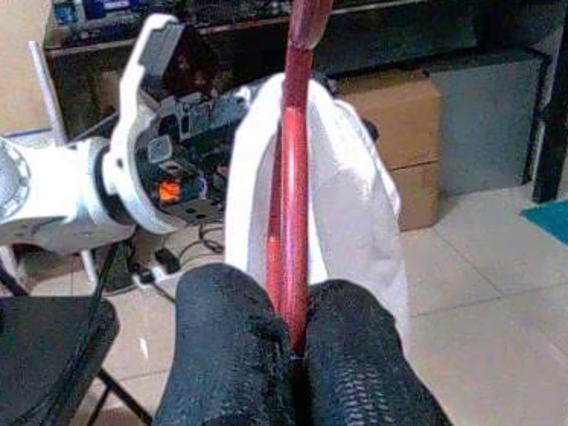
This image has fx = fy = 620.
Say the depth of the point at (x=17, y=370).
90.9 cm.
Say the depth of the point at (x=198, y=58).
36.9 cm.
Say the depth of the point at (x=265, y=381).
6.7 cm.
Say the depth of the point at (x=291, y=136).
10.7 cm.
Say the depth of the point at (x=288, y=311).
9.2 cm.
